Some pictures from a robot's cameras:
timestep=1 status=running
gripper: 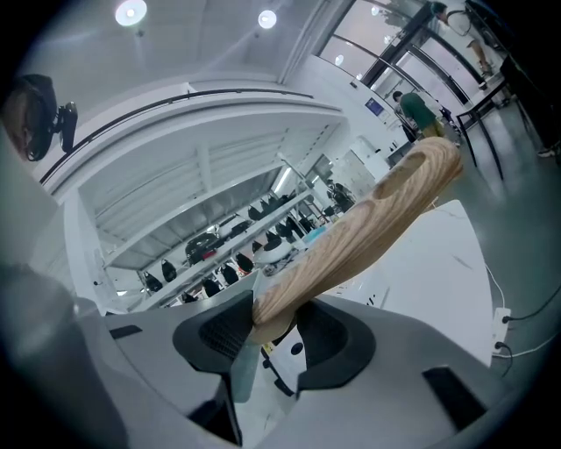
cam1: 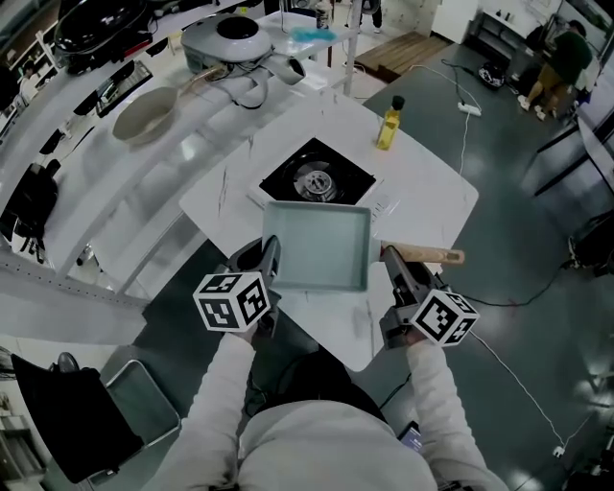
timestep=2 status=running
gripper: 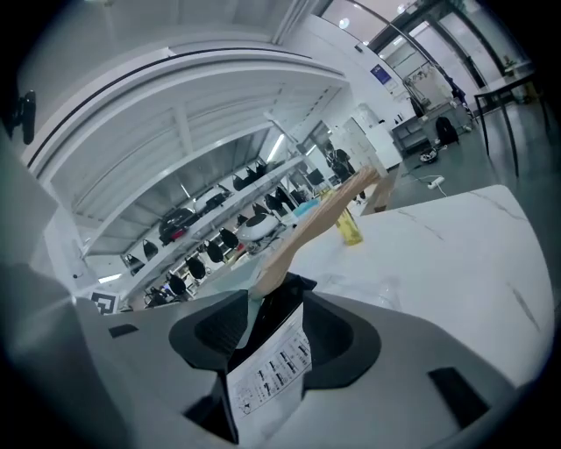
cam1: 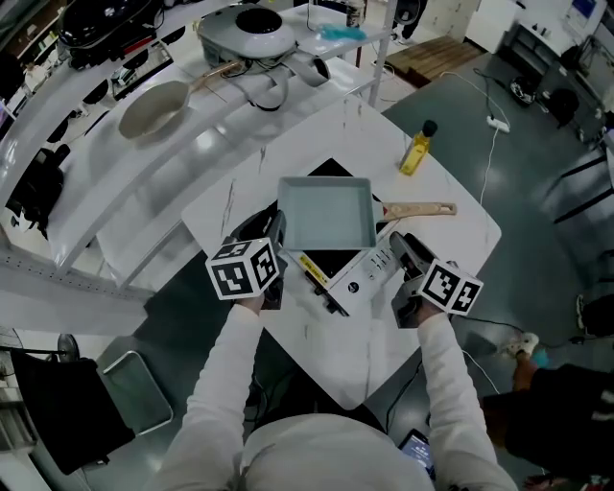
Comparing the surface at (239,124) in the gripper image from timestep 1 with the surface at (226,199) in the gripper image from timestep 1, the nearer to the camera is the surface at (226,199) in the gripper image from timestep 1.
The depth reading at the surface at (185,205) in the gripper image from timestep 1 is 3ft.
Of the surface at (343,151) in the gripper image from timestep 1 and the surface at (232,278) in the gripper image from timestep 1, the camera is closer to the surface at (232,278) in the gripper image from timestep 1.
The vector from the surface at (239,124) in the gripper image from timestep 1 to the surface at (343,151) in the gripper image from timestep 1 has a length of 10ft.
